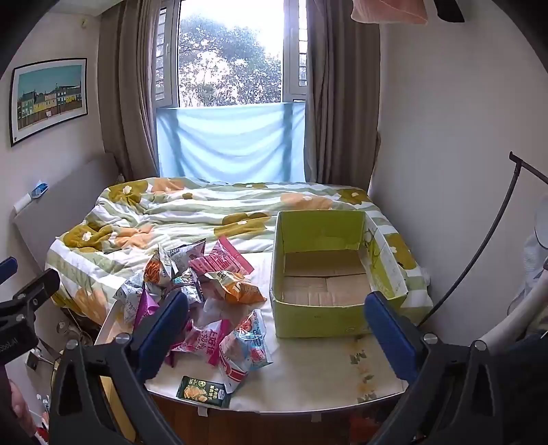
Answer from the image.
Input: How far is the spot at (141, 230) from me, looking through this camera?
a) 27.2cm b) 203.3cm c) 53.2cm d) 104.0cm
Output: d
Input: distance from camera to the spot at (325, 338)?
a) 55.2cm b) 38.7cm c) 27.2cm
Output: b
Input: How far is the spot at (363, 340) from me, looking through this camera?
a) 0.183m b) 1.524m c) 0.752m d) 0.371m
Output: d
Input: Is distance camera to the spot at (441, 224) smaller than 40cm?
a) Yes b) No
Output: b
